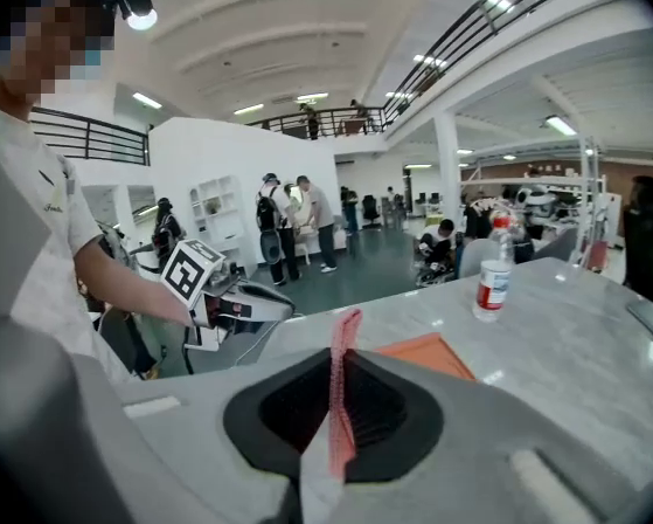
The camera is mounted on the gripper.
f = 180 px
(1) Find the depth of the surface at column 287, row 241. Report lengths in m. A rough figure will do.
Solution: approx. 2.5 meters
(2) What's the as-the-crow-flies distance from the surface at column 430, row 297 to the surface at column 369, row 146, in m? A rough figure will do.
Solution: approx. 4.8 meters
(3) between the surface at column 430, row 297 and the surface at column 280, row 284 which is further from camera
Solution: the surface at column 280, row 284
